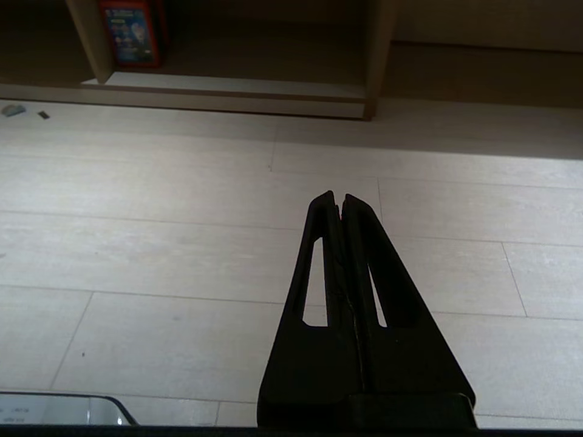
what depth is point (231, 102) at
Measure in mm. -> The depth is 1196 mm.
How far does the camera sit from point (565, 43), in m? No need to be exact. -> 1.47 m or so.
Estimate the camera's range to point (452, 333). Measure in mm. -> Maybe 765 mm.
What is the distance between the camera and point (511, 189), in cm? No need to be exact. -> 102 cm or so.
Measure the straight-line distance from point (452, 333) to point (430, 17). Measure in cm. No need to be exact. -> Straight line: 121 cm.
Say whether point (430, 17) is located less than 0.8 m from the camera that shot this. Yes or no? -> no
